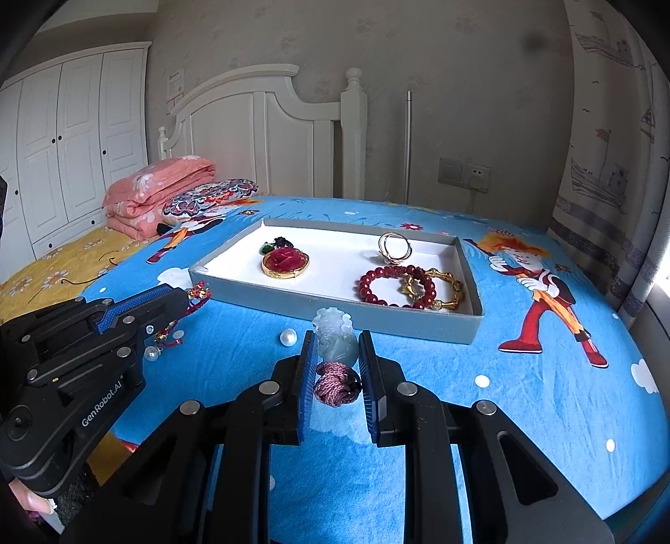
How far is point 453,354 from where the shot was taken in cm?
19.2

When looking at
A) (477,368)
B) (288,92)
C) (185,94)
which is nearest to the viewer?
(477,368)

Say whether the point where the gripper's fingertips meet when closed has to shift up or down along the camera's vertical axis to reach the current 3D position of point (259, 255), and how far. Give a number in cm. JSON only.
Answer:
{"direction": "up", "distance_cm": 6.6}

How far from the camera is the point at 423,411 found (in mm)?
66

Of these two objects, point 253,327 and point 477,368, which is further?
point 253,327

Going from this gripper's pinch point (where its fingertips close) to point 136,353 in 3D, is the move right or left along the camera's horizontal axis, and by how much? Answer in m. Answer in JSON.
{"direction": "left", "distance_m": 0.087}

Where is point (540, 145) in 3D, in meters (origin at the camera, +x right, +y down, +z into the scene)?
(0.644, -0.415, 0.547)

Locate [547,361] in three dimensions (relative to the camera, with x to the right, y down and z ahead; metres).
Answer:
(0.193, 0.078, 0.169)

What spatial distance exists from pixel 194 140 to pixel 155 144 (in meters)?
0.764

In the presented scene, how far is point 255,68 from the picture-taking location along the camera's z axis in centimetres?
79.0

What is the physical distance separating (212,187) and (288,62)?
24.72 inches

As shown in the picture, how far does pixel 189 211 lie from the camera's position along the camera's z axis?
72.4cm

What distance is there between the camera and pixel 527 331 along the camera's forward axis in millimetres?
205

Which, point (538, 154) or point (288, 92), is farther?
point (288, 92)

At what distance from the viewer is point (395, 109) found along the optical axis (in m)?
0.731

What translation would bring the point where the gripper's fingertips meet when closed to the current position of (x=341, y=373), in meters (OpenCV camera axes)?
(0.001, 0.006, -0.021)

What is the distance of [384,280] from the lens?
0.933 feet

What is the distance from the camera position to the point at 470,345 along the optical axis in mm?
199

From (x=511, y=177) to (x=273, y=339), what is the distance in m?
0.844

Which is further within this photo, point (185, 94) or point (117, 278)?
point (185, 94)

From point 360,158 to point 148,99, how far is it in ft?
6.721

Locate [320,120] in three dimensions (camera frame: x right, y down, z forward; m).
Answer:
(-0.061, -0.577, 0.827)

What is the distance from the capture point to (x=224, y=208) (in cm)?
54.0

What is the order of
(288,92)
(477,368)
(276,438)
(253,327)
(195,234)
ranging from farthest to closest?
1. (288,92)
2. (195,234)
3. (253,327)
4. (477,368)
5. (276,438)

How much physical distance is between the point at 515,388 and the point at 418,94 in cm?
87.1

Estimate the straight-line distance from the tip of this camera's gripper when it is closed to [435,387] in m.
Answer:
0.091

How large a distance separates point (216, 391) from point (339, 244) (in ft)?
0.827
